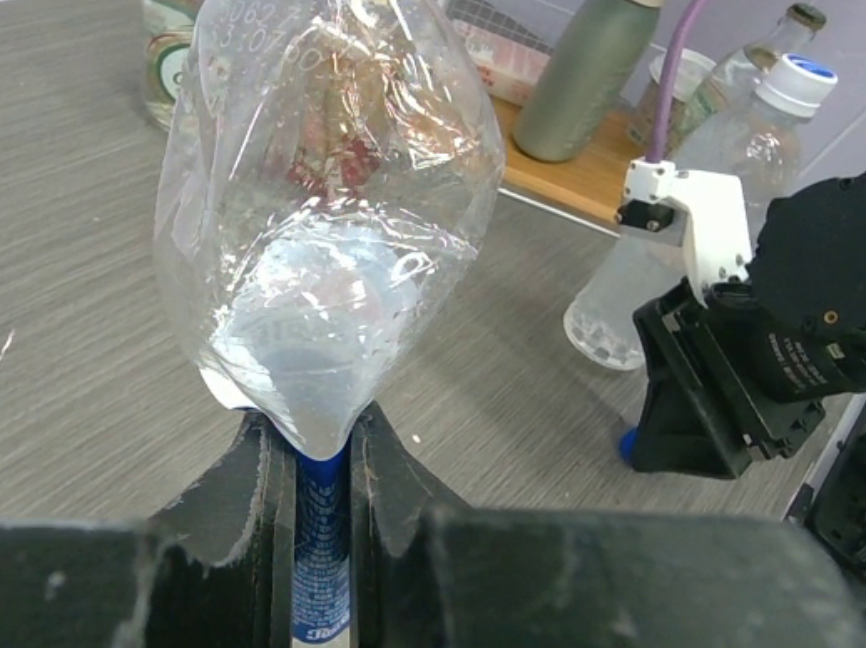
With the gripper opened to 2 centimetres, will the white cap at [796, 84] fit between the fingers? nope
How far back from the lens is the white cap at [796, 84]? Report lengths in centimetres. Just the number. 33.0
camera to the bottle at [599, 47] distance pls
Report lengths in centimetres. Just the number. 49.8
